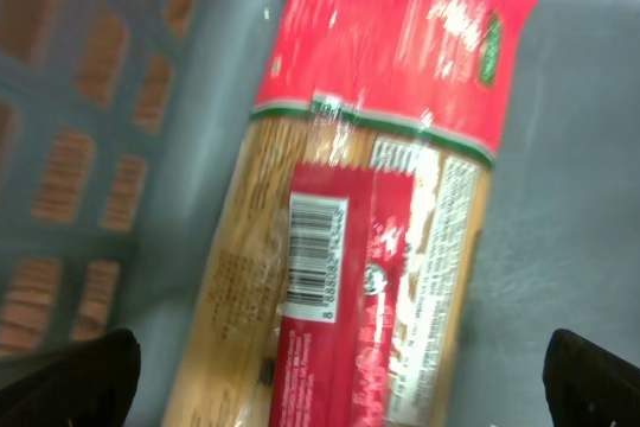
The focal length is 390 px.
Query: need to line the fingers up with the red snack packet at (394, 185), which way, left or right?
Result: Easy: right.
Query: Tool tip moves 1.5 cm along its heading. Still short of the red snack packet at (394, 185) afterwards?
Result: Yep.
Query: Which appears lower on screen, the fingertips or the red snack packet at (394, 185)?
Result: The fingertips are lower in the image.
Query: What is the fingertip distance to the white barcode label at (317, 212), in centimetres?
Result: Something like 4 cm.
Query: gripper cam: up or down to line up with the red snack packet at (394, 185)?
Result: Go up.
